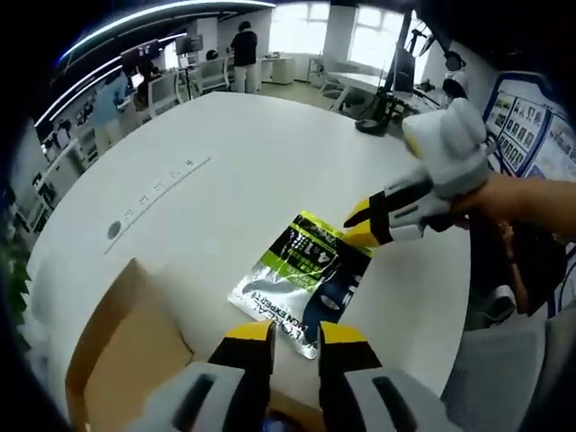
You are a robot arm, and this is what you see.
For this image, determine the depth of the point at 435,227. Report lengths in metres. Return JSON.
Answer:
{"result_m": 0.151}
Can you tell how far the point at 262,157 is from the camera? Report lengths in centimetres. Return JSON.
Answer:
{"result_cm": 35.6}
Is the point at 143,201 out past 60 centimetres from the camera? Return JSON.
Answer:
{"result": false}
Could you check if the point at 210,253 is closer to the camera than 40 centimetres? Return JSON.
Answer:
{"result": true}
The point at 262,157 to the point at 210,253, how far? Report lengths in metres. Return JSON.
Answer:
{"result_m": 0.224}
